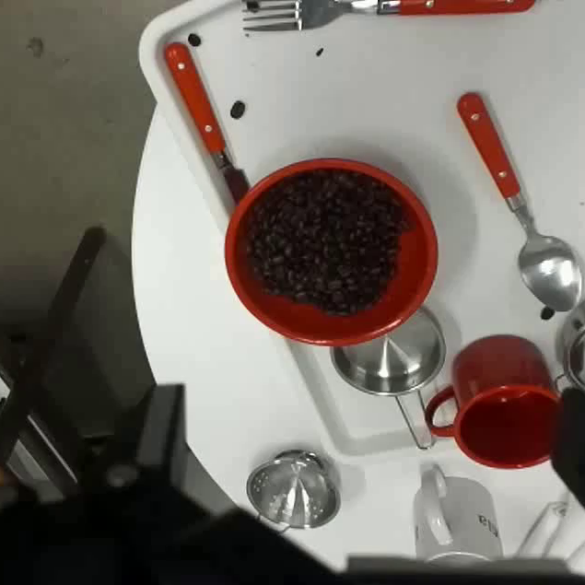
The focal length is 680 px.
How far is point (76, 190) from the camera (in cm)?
144.3
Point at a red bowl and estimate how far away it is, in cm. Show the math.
Pixel: (411, 263)
Edges: (225, 252), (437, 252)
Span in pixels = 437 - 225 = 212 px
Actual span: about 16.5 cm
Depth = focal length * actual span / span in pixels = 680 * 16.5 / 212 = 52.9 cm
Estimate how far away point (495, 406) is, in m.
0.593
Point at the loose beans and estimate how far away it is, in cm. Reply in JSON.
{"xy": [239, 110], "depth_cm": 52.5}
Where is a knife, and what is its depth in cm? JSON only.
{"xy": [204, 121], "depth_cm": 52.7}
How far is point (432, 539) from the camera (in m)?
0.657
